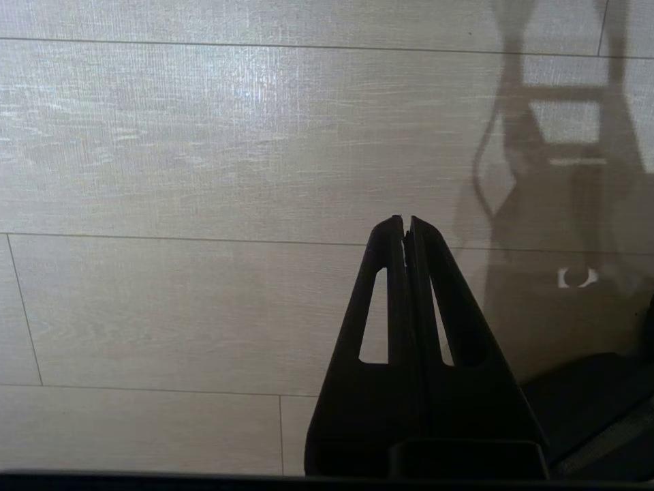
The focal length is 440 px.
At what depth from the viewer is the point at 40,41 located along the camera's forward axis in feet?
1.473

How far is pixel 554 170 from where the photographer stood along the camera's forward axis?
43.4 cm

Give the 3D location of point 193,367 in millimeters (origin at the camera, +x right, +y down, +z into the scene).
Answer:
(-160, 146, 547)

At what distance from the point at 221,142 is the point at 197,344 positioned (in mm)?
239

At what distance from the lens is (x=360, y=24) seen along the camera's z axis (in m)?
0.413

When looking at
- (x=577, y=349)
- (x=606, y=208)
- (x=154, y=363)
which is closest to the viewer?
(x=606, y=208)

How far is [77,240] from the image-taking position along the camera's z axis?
0.510 metres

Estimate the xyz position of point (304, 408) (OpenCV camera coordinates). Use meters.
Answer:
(-0.026, 0.201, 0.549)

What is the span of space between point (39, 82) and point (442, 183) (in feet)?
1.356

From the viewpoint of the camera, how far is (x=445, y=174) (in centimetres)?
44.7

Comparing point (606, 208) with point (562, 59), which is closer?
point (562, 59)

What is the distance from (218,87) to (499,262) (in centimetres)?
34.2

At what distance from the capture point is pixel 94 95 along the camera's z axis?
0.459 m

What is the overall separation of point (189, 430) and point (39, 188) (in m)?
0.333

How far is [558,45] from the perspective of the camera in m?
0.399

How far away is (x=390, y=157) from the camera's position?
0.447m

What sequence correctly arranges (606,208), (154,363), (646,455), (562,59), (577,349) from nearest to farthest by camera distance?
(646,455)
(562,59)
(606,208)
(577,349)
(154,363)

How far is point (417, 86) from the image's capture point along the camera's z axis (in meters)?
0.424

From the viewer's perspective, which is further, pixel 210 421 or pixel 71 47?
pixel 210 421

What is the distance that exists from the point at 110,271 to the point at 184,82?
0.744ft

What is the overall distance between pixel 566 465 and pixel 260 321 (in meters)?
0.336

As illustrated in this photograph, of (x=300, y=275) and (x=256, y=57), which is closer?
(x=256, y=57)

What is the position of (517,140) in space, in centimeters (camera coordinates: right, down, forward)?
(19.1, -10.6, 42.9)
